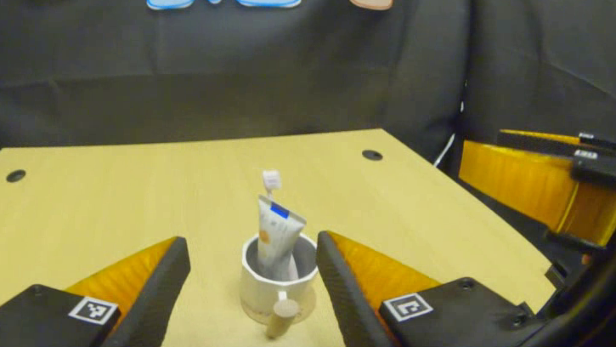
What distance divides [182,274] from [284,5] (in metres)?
0.668

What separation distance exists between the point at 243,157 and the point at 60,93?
526 mm

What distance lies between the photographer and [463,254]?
426 mm

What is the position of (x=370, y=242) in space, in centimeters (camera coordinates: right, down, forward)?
(10.9, 13.4, 43.9)

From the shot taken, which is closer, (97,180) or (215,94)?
(97,180)

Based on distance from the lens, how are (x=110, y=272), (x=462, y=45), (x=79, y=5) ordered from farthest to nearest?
(x=462, y=45)
(x=79, y=5)
(x=110, y=272)

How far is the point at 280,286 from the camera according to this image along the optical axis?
24.2 centimetres

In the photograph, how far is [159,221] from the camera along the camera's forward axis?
39.2 cm

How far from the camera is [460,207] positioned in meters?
0.546

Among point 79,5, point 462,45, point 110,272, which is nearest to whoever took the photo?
point 110,272

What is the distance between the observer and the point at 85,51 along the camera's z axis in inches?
16.60

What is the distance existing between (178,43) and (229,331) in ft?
2.119

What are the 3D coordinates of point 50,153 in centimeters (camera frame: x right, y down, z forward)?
(-62.3, -2.1, 44.5)

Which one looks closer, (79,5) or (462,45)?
(79,5)

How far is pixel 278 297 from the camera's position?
249 mm

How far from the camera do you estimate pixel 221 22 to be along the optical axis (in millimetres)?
516

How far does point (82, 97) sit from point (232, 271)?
0.594 m

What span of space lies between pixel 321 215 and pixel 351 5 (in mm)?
614

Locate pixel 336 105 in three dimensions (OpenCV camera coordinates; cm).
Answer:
(8.4, -21.4, 74.2)

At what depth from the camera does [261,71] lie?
61.6 cm

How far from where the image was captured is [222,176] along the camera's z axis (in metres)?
0.530

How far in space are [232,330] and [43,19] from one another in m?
0.837

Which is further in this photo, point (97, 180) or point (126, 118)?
point (126, 118)
